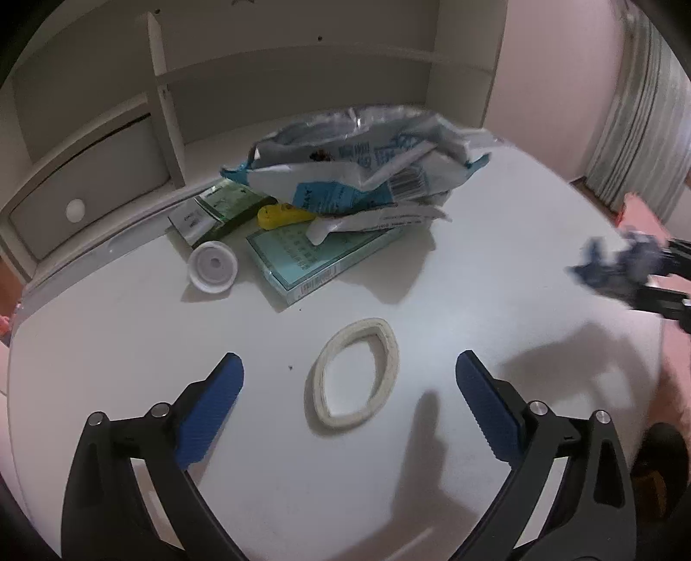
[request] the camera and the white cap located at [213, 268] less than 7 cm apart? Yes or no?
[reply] no
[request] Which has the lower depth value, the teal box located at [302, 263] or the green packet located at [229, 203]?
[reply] the teal box
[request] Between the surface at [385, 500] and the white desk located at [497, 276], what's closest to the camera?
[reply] the surface at [385, 500]
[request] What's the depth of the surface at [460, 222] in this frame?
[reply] around 20.5 cm
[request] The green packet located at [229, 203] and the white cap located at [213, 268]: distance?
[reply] around 5.9 cm
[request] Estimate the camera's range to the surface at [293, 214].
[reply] around 16.0 cm
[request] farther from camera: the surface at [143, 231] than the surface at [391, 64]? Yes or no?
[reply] no
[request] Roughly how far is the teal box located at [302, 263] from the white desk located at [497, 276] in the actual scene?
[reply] around 13.5 cm
